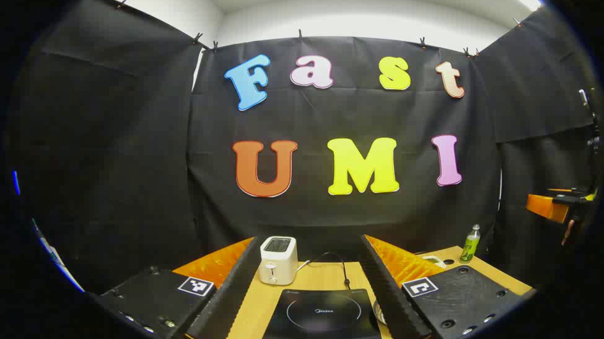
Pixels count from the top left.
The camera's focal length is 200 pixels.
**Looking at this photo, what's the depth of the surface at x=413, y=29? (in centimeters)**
95.2 cm.

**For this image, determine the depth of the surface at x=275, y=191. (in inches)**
35.0 in.

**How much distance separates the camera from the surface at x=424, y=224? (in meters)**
0.802 m.

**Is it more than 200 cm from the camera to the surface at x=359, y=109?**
No.

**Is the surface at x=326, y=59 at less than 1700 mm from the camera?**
Yes.

